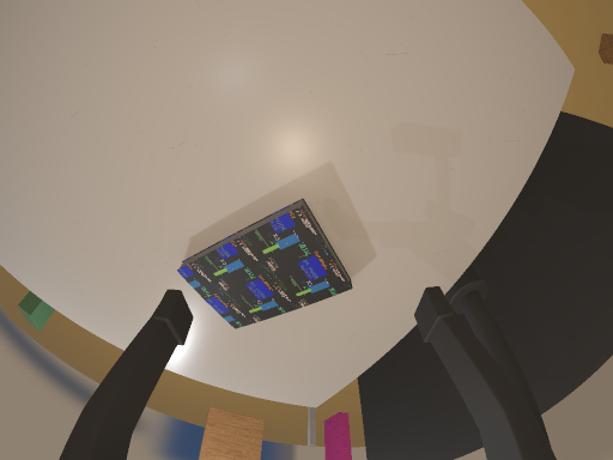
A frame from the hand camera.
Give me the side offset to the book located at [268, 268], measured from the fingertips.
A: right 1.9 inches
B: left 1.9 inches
B
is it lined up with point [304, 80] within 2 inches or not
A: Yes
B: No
B
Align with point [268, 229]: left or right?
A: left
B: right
A
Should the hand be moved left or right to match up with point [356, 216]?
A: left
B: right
B
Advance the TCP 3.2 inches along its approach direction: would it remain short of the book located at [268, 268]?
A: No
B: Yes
B
